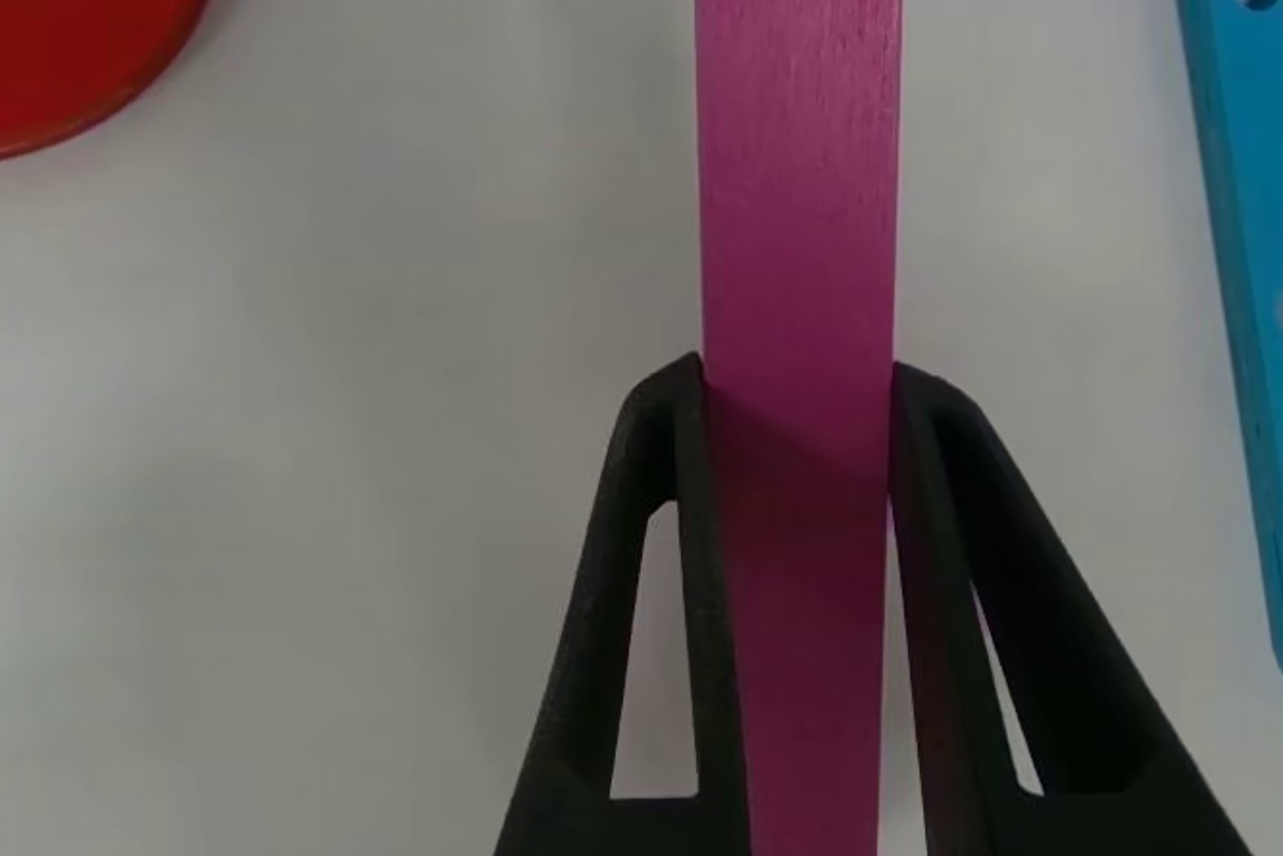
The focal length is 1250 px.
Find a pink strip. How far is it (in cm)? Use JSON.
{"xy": [797, 156], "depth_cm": 11.2}
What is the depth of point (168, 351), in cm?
14.9
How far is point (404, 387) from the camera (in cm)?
15.6
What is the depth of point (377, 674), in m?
0.153
